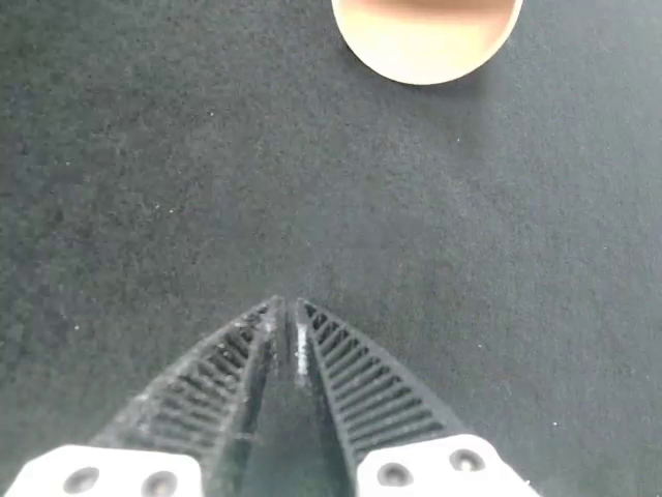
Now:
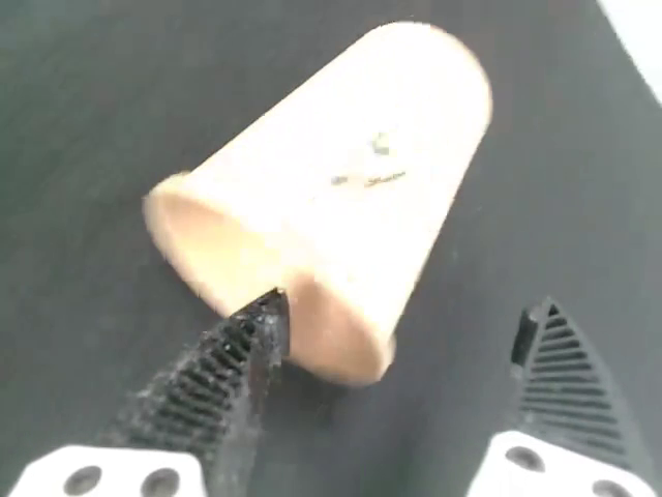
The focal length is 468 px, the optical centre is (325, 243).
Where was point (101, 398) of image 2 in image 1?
[314, 134]
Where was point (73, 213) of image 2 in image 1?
[251, 17]
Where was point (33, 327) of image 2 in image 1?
[255, 89]
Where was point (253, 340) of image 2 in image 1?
on the gripper
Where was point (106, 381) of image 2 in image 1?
[312, 122]
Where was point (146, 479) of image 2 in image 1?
on the gripper
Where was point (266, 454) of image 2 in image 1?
[439, 174]
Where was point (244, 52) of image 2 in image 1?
out of view
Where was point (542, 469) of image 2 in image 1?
on the gripper
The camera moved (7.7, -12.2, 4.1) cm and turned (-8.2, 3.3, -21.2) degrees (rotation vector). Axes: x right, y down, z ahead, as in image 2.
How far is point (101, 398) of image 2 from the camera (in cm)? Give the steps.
In image 1: (314, 134)
Lens distortion: small
With the camera's turn undone = (314, 134) rotated by (8.2, -3.3, 21.2) degrees = (341, 60)
Disparity in y = 60 - 398 = -338 px
Pixels from centre = 60 - 243 = -183 px
Depth = (focal length · move down - pixels from centre · move ahead) / disparity = (468 · (-12.2) - (-183) · 4.1) / (-338) = (-5709.6 - (-750.3)) / (-338) = -4959.3 / (-338) = 14.7 cm
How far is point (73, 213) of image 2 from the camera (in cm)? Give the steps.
In image 1: (251, 17)
Lens distortion: small
With the camera's turn undone = (251, 17) rotated by (8.2, -3.3, 21.2) degrees = (324, -91)
Disparity in y = -91 - 213 = -304 px
Pixels from centre = -91 - 243 = -334 px
Depth = (focal length · move down - pixels from centre · move ahead) / disparity = (468 · (-12.2) - (-334) · 4.1) / (-304) = (-5709.6 - (-1369.4)) / (-304) = -4340.2 / (-304) = 14.3 cm
